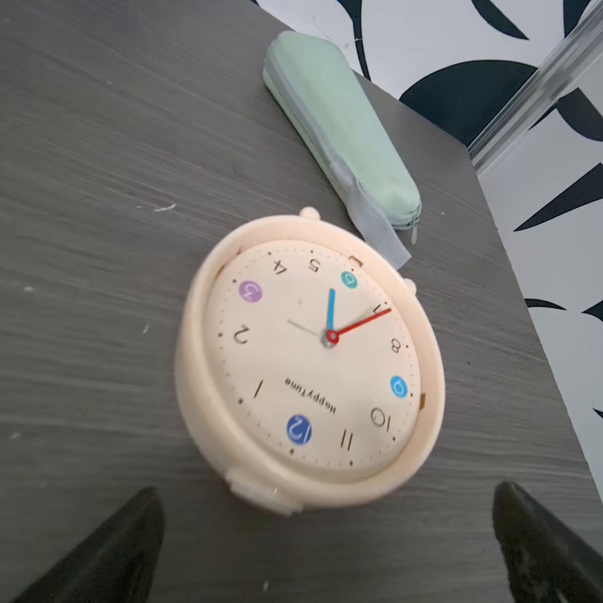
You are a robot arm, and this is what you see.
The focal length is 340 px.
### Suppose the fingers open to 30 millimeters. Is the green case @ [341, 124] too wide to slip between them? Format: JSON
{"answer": true}

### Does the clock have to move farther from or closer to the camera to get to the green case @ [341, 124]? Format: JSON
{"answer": "farther"}

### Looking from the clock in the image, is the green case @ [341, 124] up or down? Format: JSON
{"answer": "up"}

